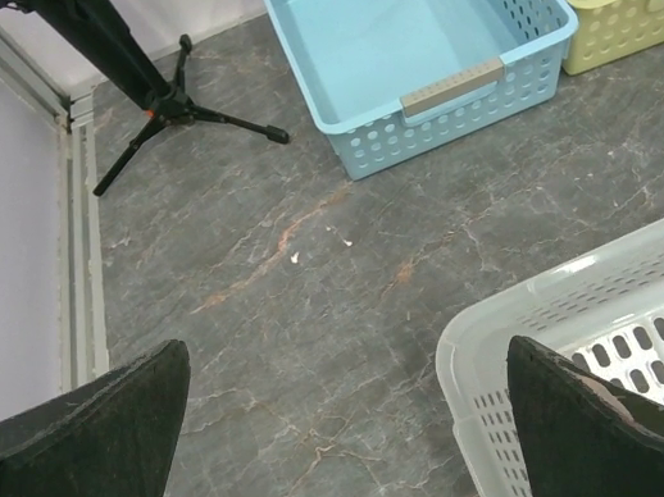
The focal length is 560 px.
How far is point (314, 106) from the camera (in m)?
0.429
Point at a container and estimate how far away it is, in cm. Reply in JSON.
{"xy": [640, 9], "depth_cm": 42.8}
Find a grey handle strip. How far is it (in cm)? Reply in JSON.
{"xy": [469, 80], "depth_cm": 40.7}
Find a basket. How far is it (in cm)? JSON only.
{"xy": [424, 51], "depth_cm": 53.4}
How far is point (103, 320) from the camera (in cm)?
49.7
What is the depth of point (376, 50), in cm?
54.9
